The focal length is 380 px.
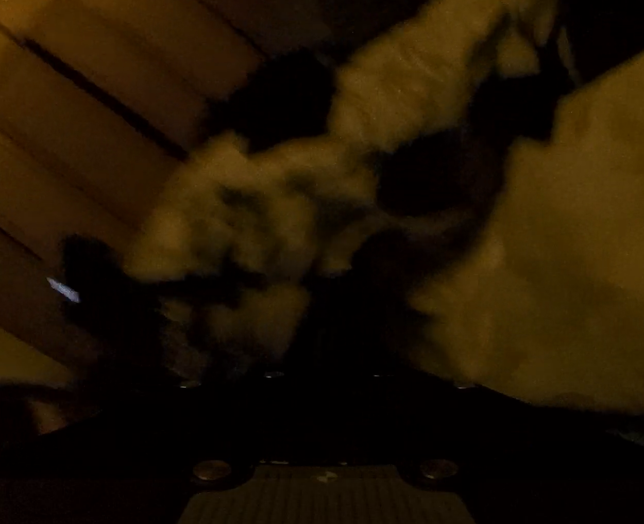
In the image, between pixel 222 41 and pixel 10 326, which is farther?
pixel 222 41

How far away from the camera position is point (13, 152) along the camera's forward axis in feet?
4.29

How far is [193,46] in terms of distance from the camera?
1.71 metres

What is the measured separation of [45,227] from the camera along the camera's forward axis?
142.6 cm

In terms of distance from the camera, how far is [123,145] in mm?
1610

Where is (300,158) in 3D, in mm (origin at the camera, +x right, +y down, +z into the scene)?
(-37, -177, 642)

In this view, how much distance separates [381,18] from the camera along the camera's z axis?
0.75 m

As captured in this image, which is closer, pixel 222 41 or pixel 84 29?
pixel 84 29

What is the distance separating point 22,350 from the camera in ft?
4.42

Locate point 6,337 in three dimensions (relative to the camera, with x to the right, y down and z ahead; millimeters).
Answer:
(-1457, 338, 1316)

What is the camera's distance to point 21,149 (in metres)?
1.33

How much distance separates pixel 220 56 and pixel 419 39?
1.52 metres

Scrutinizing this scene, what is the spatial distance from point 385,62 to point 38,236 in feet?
5.29

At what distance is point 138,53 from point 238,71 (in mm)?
552

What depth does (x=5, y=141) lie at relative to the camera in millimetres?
1282

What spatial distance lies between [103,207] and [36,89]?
715 millimetres

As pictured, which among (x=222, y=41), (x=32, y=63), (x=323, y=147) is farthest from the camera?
(x=222, y=41)

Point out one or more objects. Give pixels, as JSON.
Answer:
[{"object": "checkered blanket", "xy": [261, 219]}]
